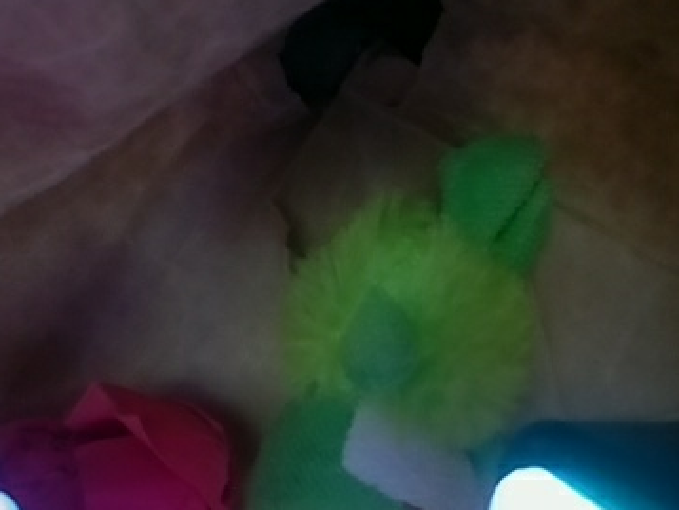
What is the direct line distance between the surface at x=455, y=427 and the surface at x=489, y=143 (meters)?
0.047
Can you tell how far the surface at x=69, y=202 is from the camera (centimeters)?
11.2
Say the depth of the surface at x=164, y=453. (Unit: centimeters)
8.9
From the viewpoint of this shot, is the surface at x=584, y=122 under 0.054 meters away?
nope
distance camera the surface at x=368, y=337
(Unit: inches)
3.7
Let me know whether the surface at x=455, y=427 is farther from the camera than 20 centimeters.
nope
